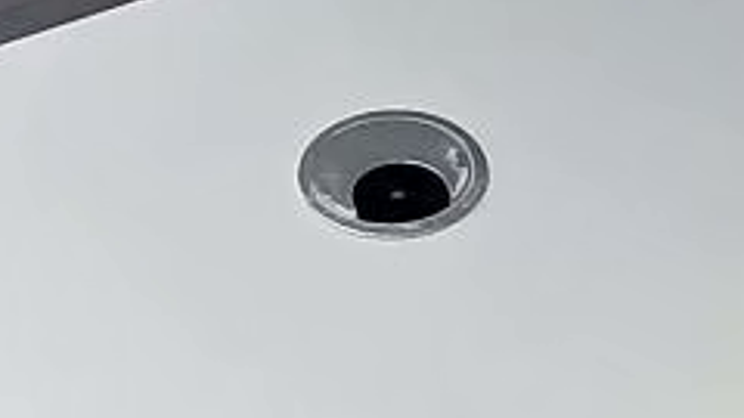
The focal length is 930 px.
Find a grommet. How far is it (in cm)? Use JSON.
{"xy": [395, 178], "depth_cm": 31.4}
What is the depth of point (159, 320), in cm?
27.4
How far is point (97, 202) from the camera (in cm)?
31.1
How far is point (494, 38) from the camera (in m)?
0.363
